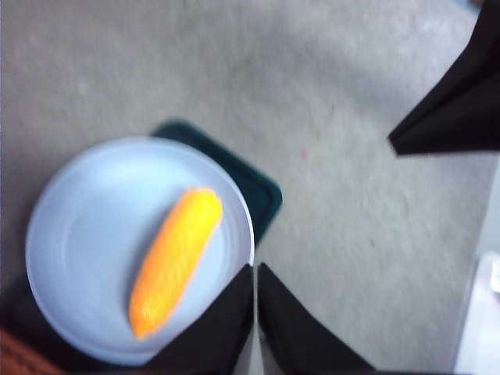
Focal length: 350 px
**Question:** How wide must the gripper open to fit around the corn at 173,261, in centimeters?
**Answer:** 4.5 cm or so.

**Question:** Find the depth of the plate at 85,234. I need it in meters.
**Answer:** Around 0.345 m.

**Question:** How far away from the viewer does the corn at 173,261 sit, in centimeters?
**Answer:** It's roughly 32.5 cm from the lens.

